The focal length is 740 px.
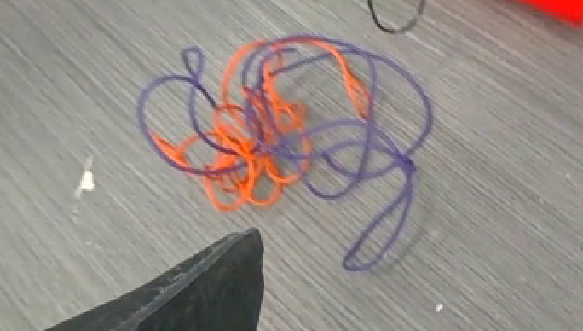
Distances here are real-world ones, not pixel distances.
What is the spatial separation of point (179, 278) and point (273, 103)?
0.258 meters

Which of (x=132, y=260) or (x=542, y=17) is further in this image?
(x=132, y=260)

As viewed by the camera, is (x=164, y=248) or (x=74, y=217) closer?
(x=164, y=248)

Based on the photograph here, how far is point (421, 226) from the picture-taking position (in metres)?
0.319

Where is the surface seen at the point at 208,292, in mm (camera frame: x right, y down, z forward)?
(-13, 21, 125)

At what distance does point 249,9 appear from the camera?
0.409 m

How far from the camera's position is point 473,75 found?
0.338 m

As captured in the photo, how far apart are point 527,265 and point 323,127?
0.396ft

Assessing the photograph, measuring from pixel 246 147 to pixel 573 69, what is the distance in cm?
16.0

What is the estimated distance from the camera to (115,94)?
1.377 feet

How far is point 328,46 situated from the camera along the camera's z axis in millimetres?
375

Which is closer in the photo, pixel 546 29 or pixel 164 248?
pixel 546 29

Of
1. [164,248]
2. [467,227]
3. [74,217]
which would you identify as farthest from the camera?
[74,217]

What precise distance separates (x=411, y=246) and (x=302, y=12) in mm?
145

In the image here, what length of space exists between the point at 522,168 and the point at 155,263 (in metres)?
0.177

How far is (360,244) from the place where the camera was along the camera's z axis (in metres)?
0.327

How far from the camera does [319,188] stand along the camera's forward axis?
34.7 centimetres

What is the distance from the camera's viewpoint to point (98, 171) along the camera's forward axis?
1.322 feet

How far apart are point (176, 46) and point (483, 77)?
171 millimetres

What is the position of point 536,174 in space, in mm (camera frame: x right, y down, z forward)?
(106, 4, 307)

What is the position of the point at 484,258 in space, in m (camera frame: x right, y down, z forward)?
(0.081, 0.039, 0.302)

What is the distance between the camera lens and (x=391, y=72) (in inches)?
14.06

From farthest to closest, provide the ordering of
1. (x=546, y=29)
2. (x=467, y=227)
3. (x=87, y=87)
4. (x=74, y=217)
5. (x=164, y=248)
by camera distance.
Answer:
(x=87, y=87) > (x=74, y=217) > (x=164, y=248) > (x=546, y=29) > (x=467, y=227)
